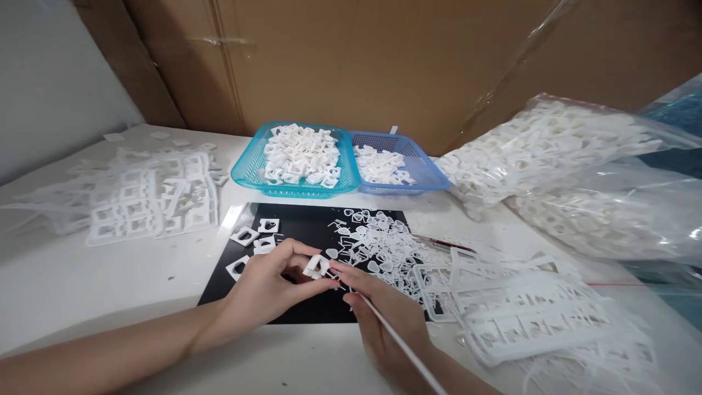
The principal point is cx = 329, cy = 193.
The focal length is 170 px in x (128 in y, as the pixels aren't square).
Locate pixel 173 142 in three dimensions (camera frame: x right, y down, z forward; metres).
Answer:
(-0.364, -0.158, 0.398)

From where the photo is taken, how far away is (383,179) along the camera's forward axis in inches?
14.97

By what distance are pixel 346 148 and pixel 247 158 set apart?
0.673 ft

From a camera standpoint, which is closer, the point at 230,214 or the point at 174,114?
the point at 230,214

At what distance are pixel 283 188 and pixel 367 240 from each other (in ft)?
0.59

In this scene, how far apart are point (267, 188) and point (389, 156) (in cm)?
33.8

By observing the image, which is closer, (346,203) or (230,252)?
(230,252)

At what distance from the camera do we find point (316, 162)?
0.36 metres

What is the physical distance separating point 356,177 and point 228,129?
0.42 metres

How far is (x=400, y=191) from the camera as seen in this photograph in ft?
1.23

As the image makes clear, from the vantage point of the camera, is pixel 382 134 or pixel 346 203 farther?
pixel 382 134

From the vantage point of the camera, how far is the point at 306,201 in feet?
1.07

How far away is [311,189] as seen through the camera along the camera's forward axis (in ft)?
0.94

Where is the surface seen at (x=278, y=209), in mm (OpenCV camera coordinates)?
(-93, 37, 309)

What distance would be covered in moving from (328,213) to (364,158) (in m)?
0.21

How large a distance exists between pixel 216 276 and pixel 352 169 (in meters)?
0.30

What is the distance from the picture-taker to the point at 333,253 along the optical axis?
0.26 m

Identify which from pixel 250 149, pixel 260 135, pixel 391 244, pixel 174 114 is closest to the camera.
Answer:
pixel 391 244

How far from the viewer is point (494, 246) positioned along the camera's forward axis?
1.014 feet

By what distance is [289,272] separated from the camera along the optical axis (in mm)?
209

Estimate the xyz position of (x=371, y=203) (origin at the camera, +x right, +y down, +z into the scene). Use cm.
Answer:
(8.3, 2.6, 34.3)

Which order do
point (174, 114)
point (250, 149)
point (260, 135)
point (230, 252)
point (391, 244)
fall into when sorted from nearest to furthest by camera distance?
1. point (230, 252)
2. point (391, 244)
3. point (250, 149)
4. point (260, 135)
5. point (174, 114)

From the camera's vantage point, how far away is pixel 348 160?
35.2cm
